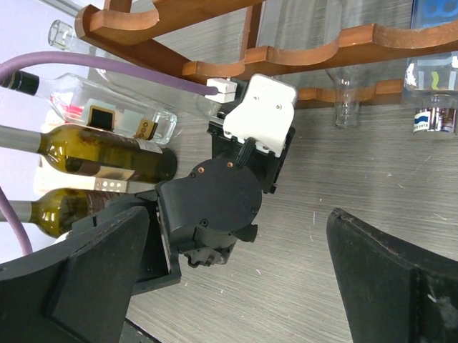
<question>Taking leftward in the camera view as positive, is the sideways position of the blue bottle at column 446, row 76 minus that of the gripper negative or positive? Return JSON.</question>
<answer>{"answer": "negative"}</answer>
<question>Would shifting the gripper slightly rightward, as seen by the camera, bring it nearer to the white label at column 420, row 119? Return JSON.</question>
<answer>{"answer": "yes"}</answer>
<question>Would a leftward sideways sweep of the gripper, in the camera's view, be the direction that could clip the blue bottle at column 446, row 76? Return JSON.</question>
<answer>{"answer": "no"}</answer>
